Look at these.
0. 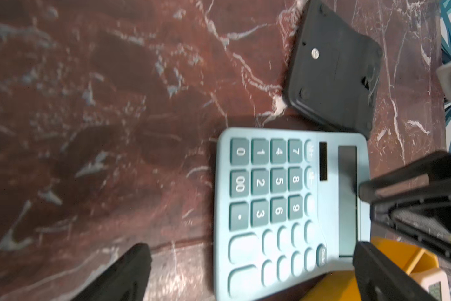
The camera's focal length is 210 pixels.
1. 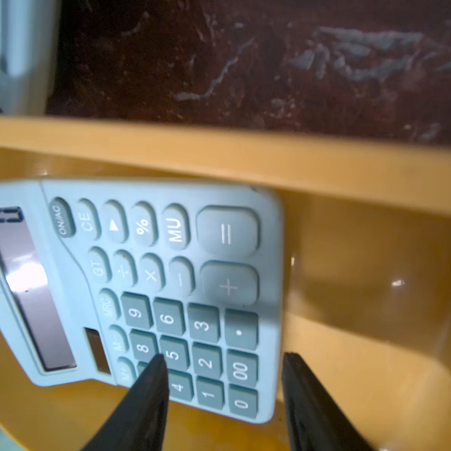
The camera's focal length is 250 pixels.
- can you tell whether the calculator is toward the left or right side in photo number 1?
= left
